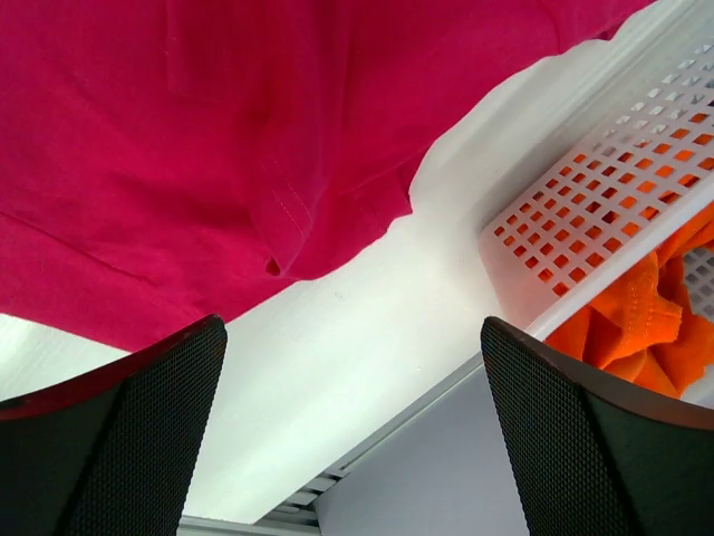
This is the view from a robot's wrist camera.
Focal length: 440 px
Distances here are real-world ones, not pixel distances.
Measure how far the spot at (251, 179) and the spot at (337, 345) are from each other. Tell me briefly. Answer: Approximately 15.7cm.
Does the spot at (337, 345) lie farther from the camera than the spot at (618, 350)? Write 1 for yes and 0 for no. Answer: 1
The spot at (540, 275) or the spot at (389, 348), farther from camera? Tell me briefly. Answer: The spot at (389, 348) sits farther back.
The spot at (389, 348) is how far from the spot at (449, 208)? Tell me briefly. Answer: I get 12.7cm.
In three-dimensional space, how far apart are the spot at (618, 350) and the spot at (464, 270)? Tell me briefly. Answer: The distance is about 12.5cm.
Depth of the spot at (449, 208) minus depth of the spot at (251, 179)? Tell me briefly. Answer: The gap is 7.1cm.
